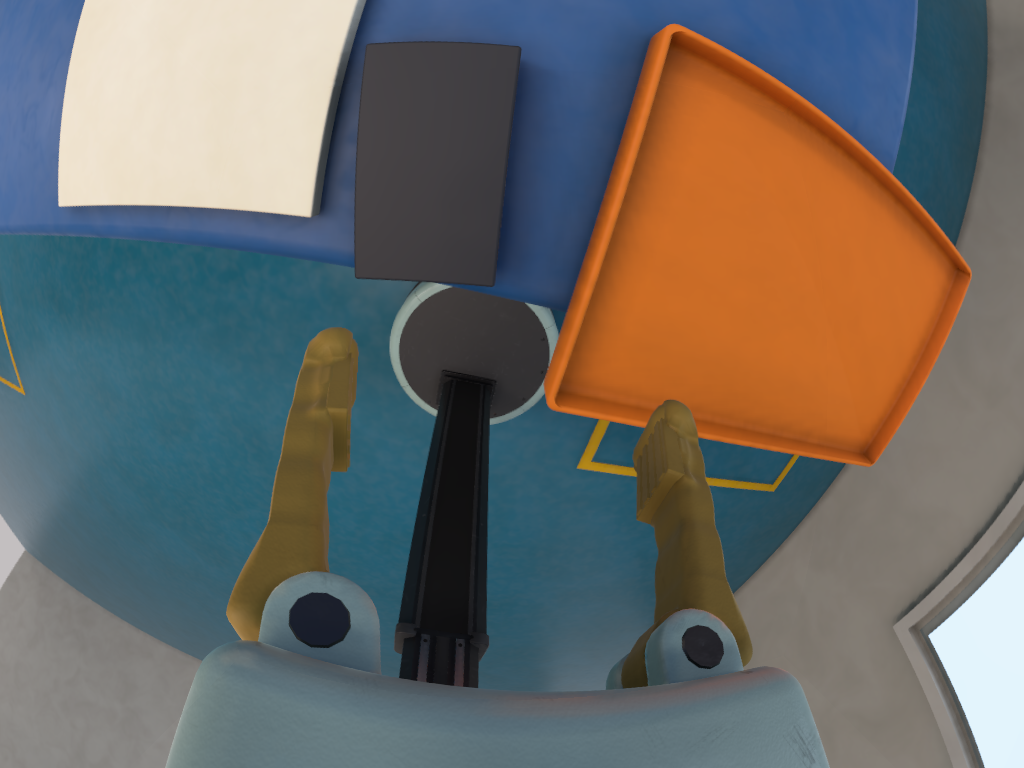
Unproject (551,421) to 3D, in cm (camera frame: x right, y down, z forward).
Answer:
(13.1, 12.4, 132.1)

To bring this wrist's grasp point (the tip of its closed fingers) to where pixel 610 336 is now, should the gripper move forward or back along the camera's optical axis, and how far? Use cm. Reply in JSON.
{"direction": "forward", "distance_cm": 15.4}

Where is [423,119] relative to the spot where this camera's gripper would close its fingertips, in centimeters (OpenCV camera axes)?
(-4.8, -15.4, 5.3)

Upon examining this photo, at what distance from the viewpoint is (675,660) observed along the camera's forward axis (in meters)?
0.053

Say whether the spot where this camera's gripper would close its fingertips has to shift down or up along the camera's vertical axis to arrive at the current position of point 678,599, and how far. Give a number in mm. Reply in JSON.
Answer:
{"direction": "down", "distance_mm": 41}

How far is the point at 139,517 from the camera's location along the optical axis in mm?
1654

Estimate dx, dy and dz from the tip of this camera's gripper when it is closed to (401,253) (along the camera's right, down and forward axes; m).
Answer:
(-0.065, -0.085, 0.093)

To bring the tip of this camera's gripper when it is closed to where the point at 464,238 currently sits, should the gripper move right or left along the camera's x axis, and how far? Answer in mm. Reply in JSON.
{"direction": "left", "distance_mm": 26}

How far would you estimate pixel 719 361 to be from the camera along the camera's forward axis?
30.3cm

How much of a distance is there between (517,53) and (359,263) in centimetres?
15.8

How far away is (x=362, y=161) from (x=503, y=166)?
0.272ft

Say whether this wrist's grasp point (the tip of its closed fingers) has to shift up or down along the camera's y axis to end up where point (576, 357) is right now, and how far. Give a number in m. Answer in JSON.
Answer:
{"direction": "up", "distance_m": 0.025}

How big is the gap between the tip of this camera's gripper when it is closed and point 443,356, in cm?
84.8

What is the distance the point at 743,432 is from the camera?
0.330 metres

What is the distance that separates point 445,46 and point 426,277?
142 millimetres

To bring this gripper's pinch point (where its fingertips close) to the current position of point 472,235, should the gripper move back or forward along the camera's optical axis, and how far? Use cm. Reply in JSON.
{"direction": "forward", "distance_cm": 9.0}

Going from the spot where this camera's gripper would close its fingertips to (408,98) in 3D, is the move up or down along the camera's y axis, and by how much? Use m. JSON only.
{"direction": "up", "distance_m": 0.166}

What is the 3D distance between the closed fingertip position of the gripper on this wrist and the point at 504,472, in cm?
133.3

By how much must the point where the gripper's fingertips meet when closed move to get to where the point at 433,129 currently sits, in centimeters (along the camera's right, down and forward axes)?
(-4.2, -14.9, 5.6)

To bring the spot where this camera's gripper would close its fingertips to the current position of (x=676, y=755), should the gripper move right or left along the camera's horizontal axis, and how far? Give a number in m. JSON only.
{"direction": "right", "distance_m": 0.021}
